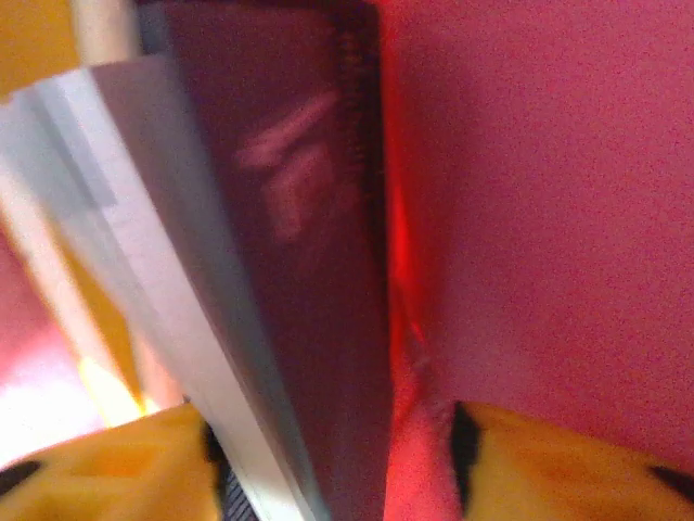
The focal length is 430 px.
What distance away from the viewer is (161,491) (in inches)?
2.38

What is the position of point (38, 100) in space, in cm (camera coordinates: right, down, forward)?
(-4.2, -2.3, 5.8)

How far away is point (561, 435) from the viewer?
73mm

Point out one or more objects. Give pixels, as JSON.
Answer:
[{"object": "thin book", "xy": [294, 272]}]

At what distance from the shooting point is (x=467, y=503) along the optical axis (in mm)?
86

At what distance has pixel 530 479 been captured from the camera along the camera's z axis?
60 millimetres

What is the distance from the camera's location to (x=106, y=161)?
63 mm

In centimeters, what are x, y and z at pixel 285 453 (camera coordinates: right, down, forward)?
(-1.1, 3.8, 8.5)

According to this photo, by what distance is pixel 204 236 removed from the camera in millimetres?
75

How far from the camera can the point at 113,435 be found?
0.235ft

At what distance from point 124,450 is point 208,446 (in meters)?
0.015

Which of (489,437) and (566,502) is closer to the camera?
(566,502)

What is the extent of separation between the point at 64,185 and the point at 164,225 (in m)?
0.017

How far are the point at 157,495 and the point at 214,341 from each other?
2.5 centimetres

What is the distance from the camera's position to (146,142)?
0.065 meters

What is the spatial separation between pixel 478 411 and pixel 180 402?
61 millimetres
